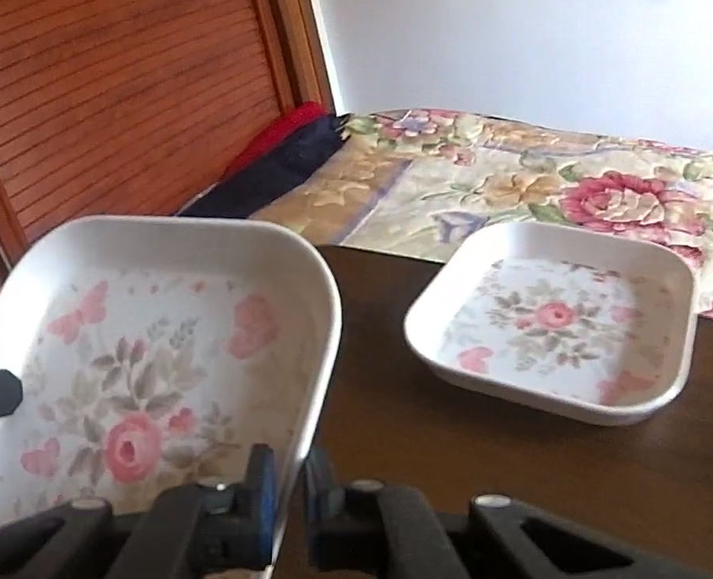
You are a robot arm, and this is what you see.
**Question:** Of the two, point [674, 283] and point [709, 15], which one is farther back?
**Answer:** Point [709, 15]

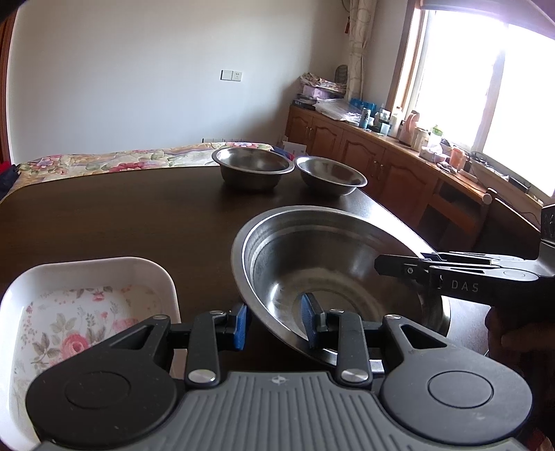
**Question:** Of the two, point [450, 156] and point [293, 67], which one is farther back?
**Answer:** Point [293, 67]

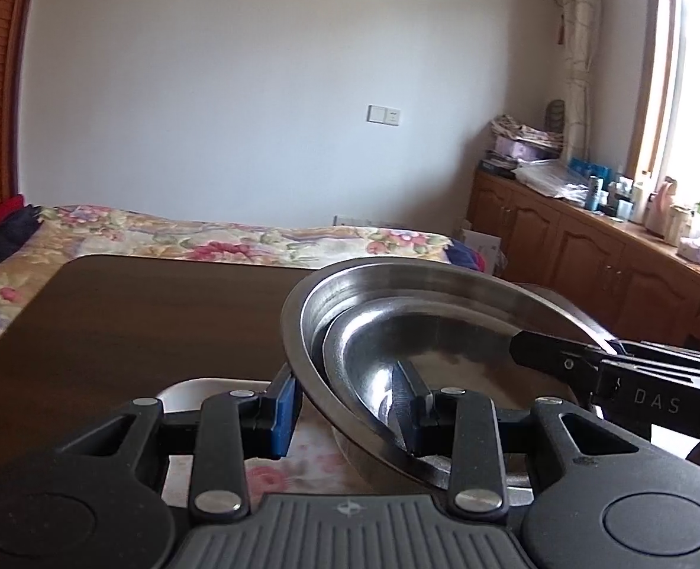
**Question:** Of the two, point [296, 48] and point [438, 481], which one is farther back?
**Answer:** Point [296, 48]

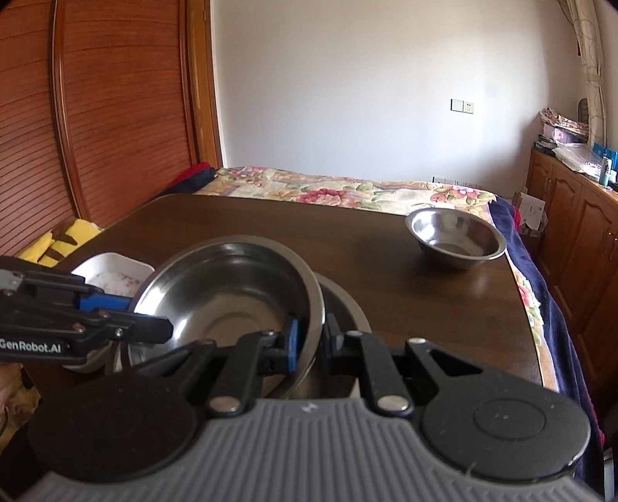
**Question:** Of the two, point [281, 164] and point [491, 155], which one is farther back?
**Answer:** Point [281, 164]

